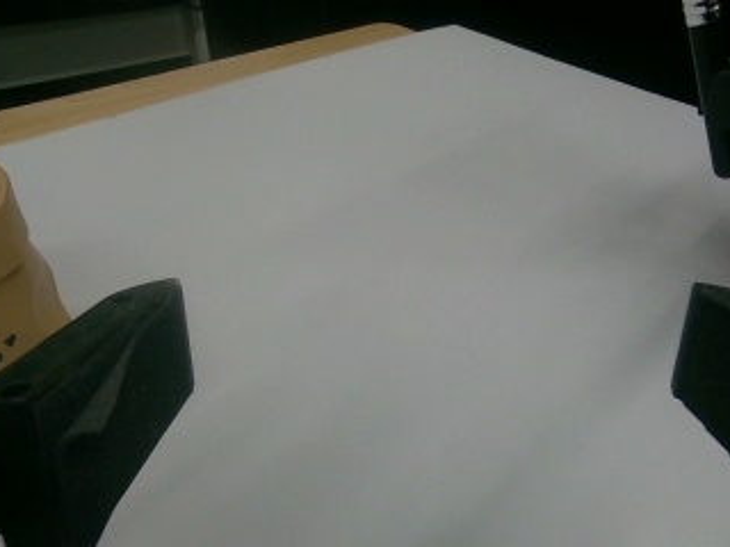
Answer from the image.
Relative to the camera, point column 468, row 192 sits at a depth of 30.7 centimeters.
Point column 466, row 434 lies at roughly 18.3 centimeters from the camera.
The distance separating point column 384, row 165 and point column 635, row 151 is roughly 19.7 centimeters.
distance from point column 468, row 192 to point column 724, row 520 is roughly 20.5 centimeters
Out of point column 724, row 520 and point column 617, row 413, closest to the camera is point column 724, row 520.
Measured from the camera, point column 384, row 165 is 32.3 centimeters away.
The photo places point column 322, row 313 at a depth of 22.3 centimeters.
